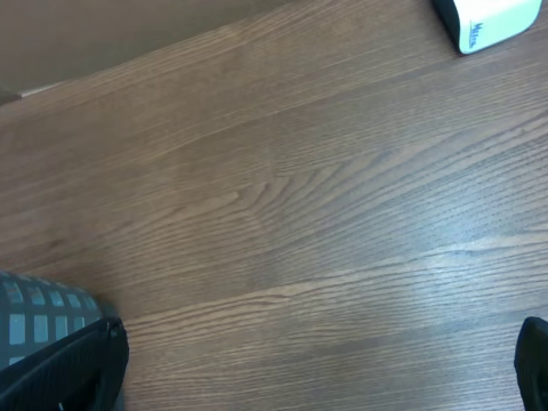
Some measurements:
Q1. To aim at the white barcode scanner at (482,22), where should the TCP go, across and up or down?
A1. right: 6.9 inches, up: 3.0 inches

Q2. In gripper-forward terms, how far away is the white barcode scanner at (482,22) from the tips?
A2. 14.4 inches

